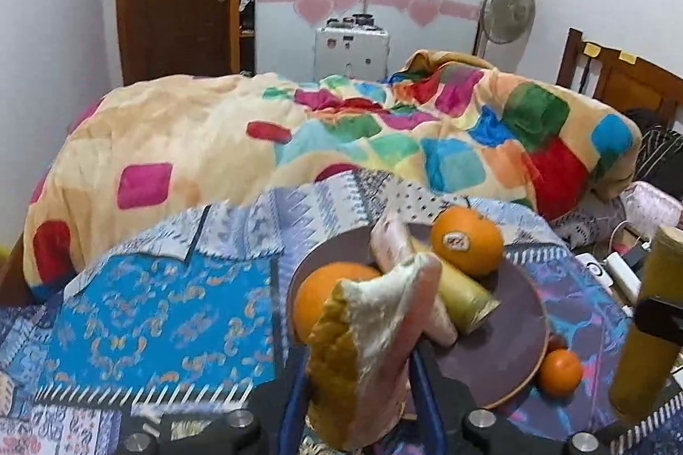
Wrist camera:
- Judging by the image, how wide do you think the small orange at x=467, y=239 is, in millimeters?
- It's about 61 mm across.
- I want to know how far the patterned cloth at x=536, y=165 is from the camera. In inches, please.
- Around 23.9 in.
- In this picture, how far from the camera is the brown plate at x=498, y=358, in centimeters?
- It's 22.7 cm away.
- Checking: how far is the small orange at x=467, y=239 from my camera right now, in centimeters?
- 25.2 cm or so.
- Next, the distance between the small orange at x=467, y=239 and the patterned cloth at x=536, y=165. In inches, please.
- Around 18.7 in.
